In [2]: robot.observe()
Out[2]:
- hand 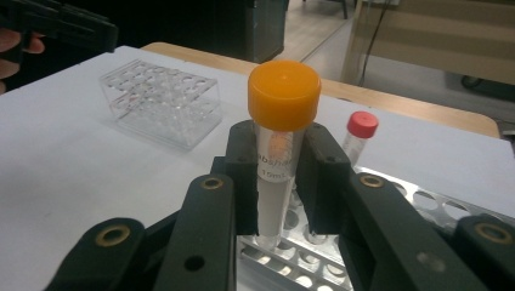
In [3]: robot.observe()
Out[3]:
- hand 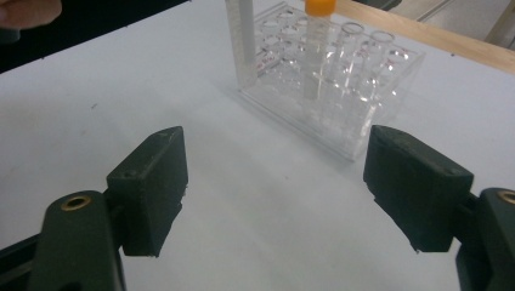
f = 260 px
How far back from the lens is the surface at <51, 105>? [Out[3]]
30 cm
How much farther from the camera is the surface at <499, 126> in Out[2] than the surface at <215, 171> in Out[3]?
132 cm
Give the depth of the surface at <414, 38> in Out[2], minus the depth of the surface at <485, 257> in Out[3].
127 cm
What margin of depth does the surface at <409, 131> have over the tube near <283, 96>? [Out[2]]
33 cm
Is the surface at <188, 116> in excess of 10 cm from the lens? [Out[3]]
yep
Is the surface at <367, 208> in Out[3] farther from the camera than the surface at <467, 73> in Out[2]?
nope
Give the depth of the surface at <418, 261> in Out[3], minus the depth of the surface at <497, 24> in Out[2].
-98 cm
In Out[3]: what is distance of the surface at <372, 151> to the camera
9 cm
